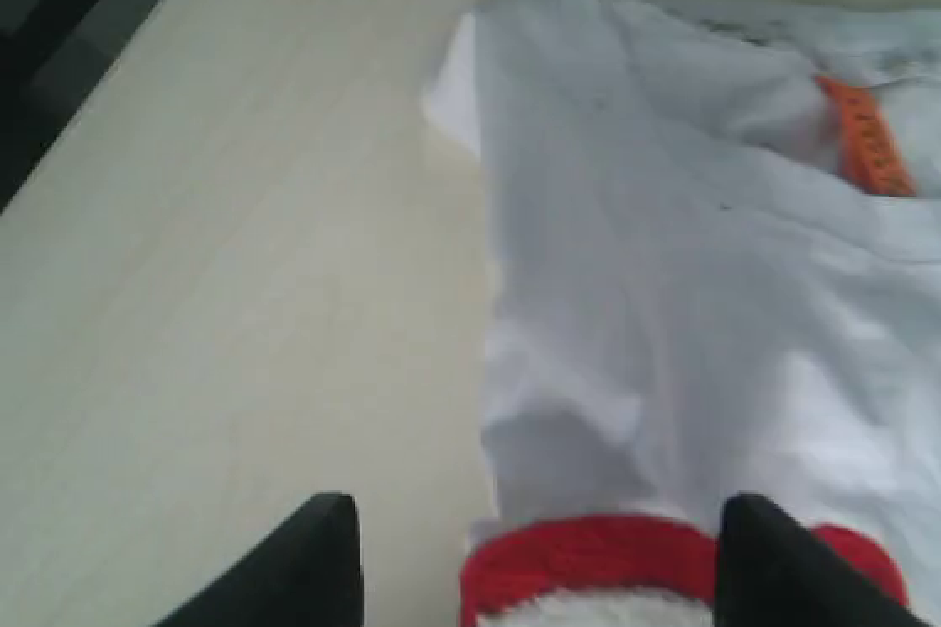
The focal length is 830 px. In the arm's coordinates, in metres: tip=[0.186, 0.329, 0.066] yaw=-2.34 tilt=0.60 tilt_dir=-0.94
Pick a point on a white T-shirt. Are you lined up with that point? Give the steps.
White T-shirt: pixel (724, 322)
Spot straight below the gripper: (493, 541)
Offset right in the picture ~ 0.061 m
Offset up in the picture ~ 0.058 m
Picture right, in the arm's axes = (cos(yaw), sin(yaw)) = (cos(-2.34), sin(-2.34)) = (-0.696, -0.718)
Picture up, in the arm's axes = (-sin(yaw), cos(yaw)) = (0.718, -0.696)
Move = offset right * picture right + offset up * picture up = 0.061 * (-0.696, -0.718) + 0.058 * (0.718, -0.696) = (-0.001, -0.084) m
New position = tip + move = (0.186, 0.329) + (-0.001, -0.084) = (0.185, 0.245) m
Distance to move = sqrt((-0.001)**2 + (-0.084)**2) = 0.084 m
Lined up (within 0.02 m)? 0.084 >= 0.02, so no
